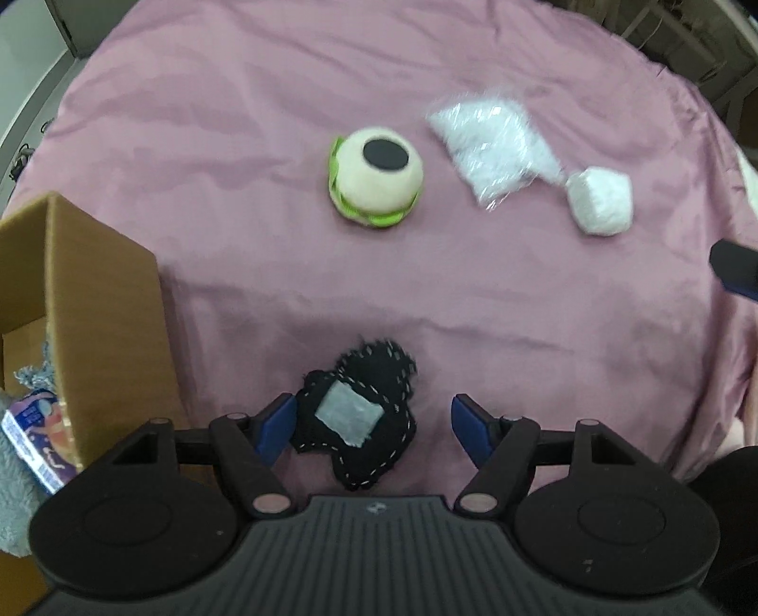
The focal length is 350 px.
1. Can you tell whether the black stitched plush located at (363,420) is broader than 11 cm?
no
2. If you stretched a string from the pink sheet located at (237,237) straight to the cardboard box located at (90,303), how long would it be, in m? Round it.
Estimated: 0.10 m.
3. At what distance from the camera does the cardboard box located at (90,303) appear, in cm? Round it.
9 cm.
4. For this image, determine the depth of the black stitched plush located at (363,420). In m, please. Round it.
0.15 m from the camera.
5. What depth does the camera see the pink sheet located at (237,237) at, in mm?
177 mm or so.
